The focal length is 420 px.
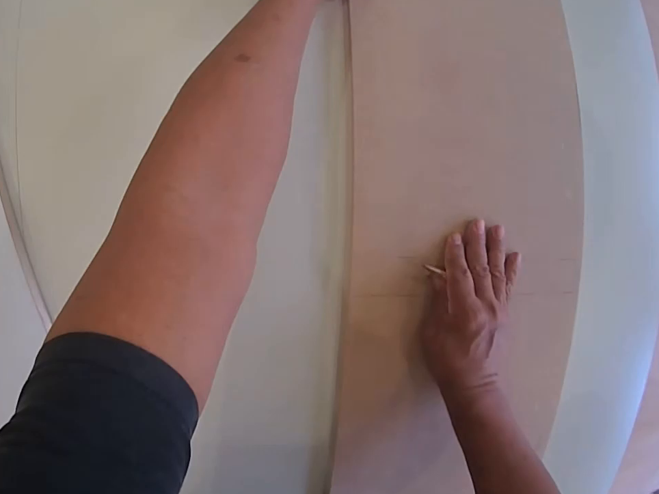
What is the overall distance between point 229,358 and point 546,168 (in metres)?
0.40

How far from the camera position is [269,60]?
0.26 m

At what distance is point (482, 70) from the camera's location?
41.1 centimetres

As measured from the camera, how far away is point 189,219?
20.8 cm

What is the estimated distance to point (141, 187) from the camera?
21.5cm

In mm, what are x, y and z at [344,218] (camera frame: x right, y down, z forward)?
(15, -28, 417)

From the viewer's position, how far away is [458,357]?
0.38 metres

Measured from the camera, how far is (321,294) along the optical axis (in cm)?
42.2

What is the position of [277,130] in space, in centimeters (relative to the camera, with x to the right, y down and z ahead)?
(-3.3, -7.6, 26.6)

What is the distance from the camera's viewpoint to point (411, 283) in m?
0.42

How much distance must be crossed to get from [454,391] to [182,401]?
290 mm

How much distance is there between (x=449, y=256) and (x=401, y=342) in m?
0.10

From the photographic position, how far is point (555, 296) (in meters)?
0.43

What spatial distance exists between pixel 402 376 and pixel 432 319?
7.5 cm

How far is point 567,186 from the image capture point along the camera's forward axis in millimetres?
429

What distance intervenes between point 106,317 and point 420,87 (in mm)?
366

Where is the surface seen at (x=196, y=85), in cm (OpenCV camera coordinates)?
(-8.2, -10.3, 24.4)
